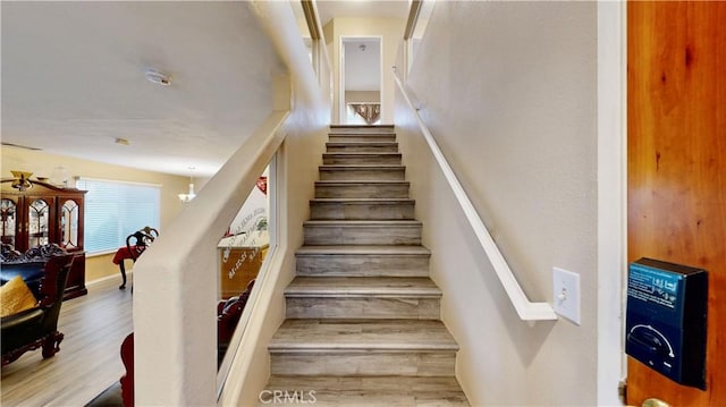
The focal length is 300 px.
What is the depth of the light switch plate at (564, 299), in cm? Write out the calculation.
Endpoints: (566, 270), (566, 319)
True span ≈ 12.1 cm
Span in the image = 319 - 270 = 49 px
Depth = focal length * true span / span in the image = 300 * 12.1 / 49 = 74.1 cm
